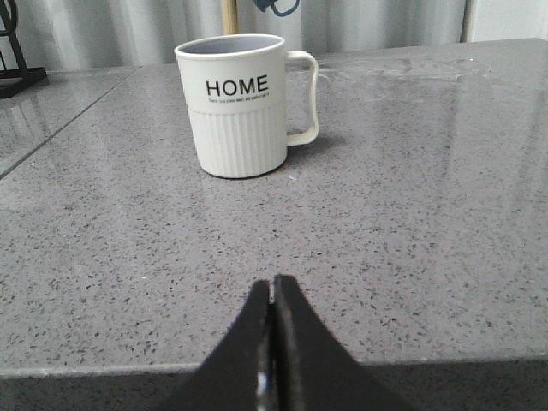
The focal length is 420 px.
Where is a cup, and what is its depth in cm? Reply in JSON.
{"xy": [233, 74], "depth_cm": 29.1}
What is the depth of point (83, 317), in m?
0.212
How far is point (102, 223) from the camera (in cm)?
28.9
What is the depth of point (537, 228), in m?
0.252
